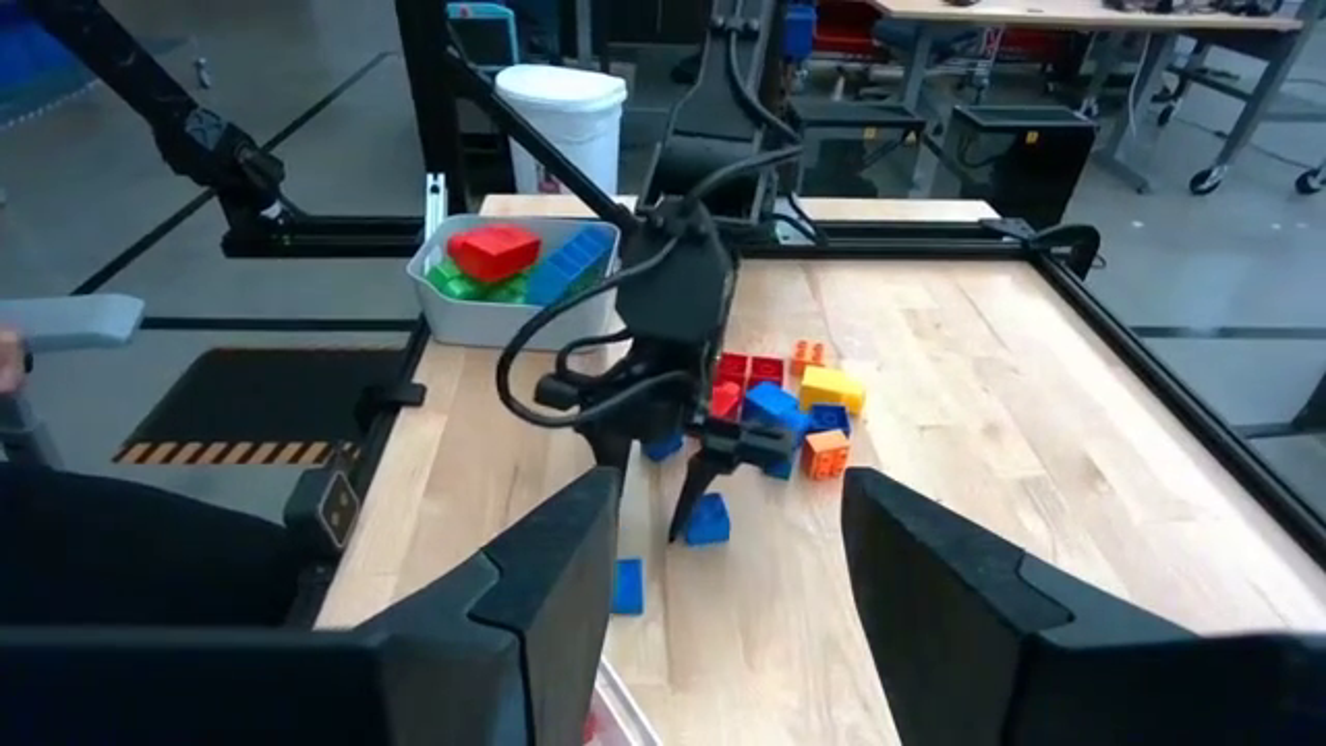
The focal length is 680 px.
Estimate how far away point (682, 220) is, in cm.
36.7
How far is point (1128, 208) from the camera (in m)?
3.05
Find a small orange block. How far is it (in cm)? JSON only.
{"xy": [825, 444], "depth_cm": 54.3}
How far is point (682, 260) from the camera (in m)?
0.37
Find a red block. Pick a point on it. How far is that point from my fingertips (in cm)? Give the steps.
Where the fingertips would meet: pixel (730, 489), depth: about 10.9 cm
Red block: pixel (494, 249), depth: about 65.9 cm
Ahead = object depth - fingertip depth = 65.9 - 10.9 = 55.0 cm
Right of the fingertips: about -17.9 cm
Down from the fingertips: about -14.1 cm
Distance = sqrt(ahead^2 + right^2 + down^2) = sqrt(55.0^2 + (-17.9)^2 + (-14.1)^2) = 59.5 cm
